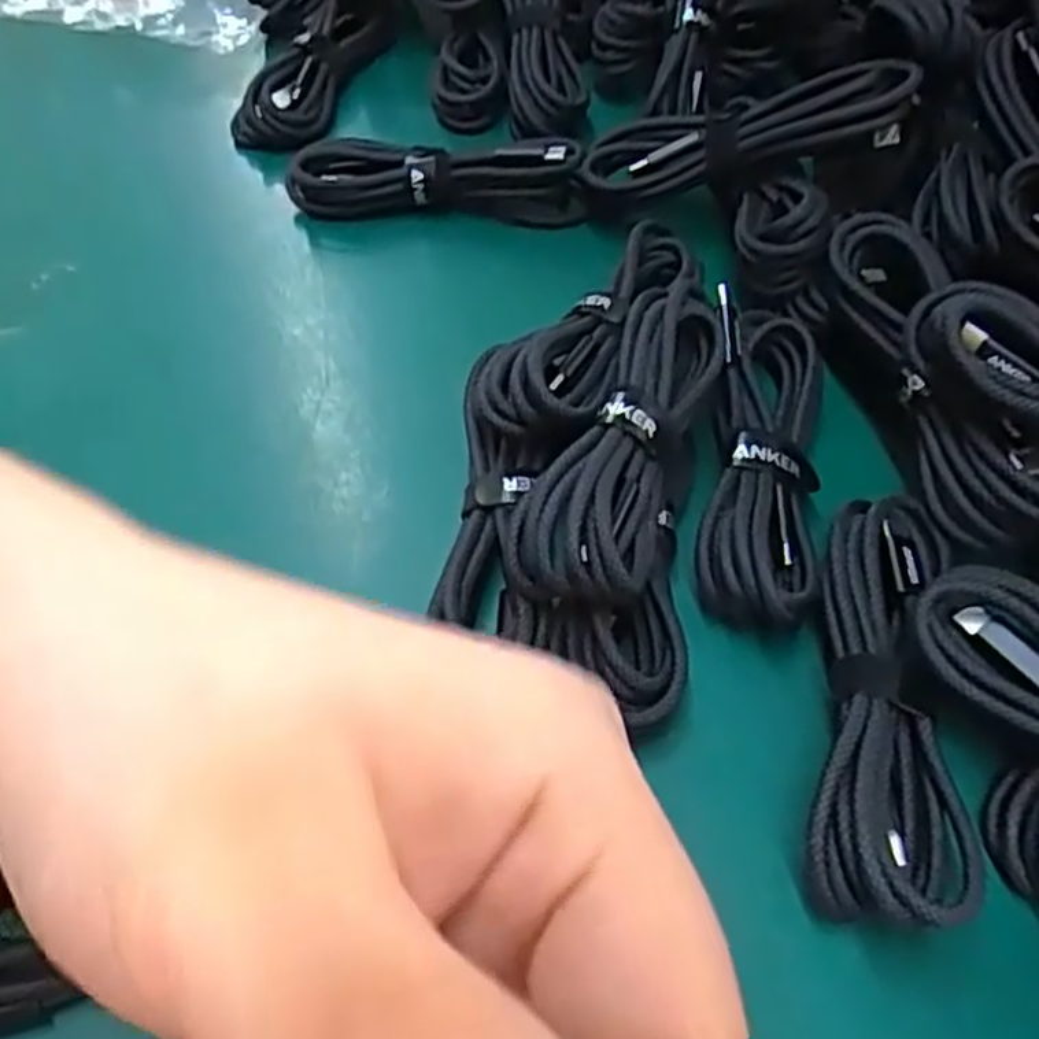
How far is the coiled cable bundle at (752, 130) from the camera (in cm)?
33.0
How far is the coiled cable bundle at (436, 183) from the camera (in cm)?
35.9
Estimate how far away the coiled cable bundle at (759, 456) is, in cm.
27.1
